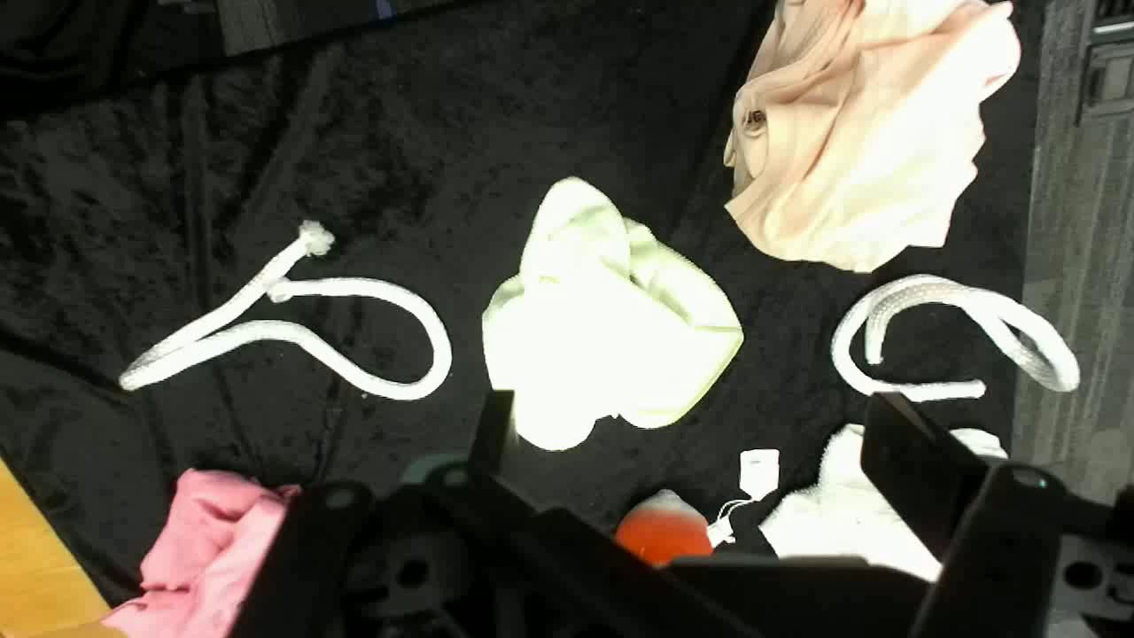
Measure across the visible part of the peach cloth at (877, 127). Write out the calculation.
Physical size ≈ 16.0 cm
Opposite edges: (735, 103), (982, 145)
Size in the image = √((982 − 735)² + (145 − 103)²) = 251 px
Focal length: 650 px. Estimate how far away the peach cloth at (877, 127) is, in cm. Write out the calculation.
Depth = focal length × physical size / size in the image = 650 × 16.0 / 251 = 41.4 cm
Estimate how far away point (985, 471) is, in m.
0.122
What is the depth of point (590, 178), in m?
0.473
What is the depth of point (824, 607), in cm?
8.7
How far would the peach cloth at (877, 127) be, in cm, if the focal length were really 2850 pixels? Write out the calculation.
Depth = focal length × physical size / size in the image = 2850 × 16.0 / 251 = 181.7 cm
